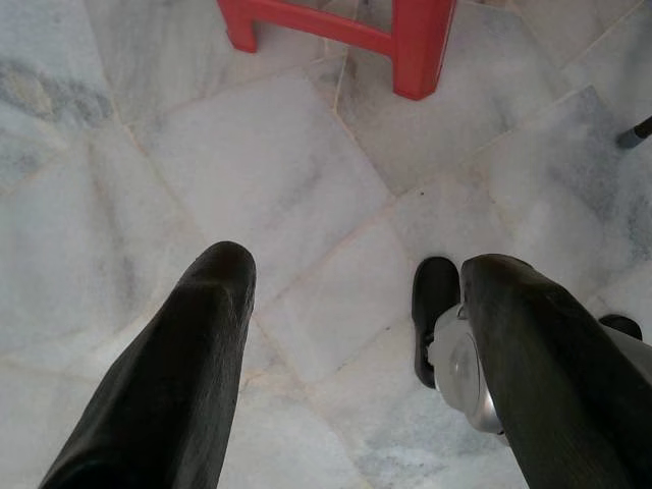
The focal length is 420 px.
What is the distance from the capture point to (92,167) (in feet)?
2.209

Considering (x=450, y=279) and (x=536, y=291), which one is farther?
(x=450, y=279)

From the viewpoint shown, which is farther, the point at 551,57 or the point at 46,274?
the point at 46,274

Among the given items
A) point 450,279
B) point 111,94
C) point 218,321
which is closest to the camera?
point 218,321

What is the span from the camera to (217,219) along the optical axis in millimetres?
651

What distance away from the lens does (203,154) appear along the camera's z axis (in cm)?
65.4

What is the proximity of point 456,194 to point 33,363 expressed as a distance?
0.738m

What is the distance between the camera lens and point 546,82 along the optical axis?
60.9 centimetres

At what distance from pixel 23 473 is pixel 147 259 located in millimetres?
415

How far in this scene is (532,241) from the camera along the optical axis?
2.004ft

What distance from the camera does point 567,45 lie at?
606 millimetres

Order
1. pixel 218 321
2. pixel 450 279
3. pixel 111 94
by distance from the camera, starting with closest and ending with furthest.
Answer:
pixel 218 321 < pixel 450 279 < pixel 111 94

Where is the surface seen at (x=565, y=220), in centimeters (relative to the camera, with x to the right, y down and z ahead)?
(35.6, -3.6, 60.8)

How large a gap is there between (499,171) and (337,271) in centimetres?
28.6

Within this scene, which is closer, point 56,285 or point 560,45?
point 560,45

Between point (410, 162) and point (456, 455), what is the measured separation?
44.6 cm

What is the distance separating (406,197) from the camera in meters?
0.625

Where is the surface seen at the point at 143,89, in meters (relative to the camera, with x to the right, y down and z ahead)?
(-0.297, -0.252, 0.665)

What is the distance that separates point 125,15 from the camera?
67.0 cm

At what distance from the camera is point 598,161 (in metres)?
0.603

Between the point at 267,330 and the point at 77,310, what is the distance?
31.8 cm

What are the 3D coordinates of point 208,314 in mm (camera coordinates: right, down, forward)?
(-20, 12, 71)

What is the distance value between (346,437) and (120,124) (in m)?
0.614
